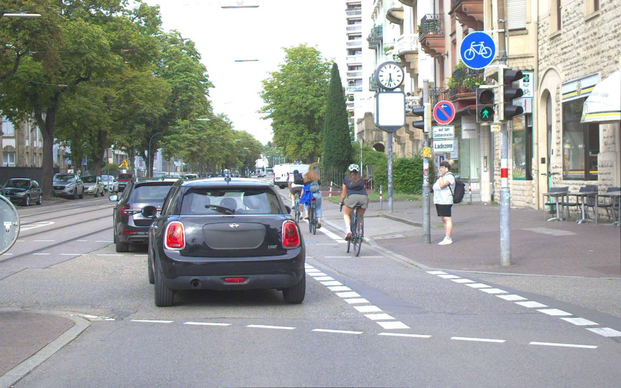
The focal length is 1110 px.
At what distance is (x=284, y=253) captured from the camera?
11.9m

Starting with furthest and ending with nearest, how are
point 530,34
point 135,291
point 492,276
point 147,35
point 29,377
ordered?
point 147,35 > point 530,34 > point 492,276 > point 135,291 > point 29,377

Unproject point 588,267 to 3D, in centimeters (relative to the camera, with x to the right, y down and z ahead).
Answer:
(431, 118, 1707)

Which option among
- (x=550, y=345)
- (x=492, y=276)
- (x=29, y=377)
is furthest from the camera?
(x=492, y=276)

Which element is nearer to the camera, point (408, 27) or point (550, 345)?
point (550, 345)

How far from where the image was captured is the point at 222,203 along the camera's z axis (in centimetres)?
1174

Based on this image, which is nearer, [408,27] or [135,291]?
[135,291]

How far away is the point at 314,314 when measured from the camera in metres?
11.9

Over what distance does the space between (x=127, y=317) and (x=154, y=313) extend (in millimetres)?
391

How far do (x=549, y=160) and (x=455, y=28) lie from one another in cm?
2074

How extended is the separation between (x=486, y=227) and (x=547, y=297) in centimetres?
1357

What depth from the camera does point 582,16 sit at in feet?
97.2

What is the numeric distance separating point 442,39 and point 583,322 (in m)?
43.7

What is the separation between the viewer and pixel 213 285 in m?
11.6

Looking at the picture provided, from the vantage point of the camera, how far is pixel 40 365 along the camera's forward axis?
28.4ft

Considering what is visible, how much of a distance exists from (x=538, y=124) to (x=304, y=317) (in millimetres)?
24541

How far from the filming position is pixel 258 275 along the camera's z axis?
38.1ft

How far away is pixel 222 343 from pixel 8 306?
369cm

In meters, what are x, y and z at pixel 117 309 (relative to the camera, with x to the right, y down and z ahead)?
(-2.11, 1.31, 12.25)

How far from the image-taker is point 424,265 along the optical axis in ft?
60.1

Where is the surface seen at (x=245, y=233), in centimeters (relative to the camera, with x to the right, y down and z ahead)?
(-67, 46, 1175)

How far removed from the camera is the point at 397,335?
1026cm

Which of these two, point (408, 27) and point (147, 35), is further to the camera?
point (408, 27)
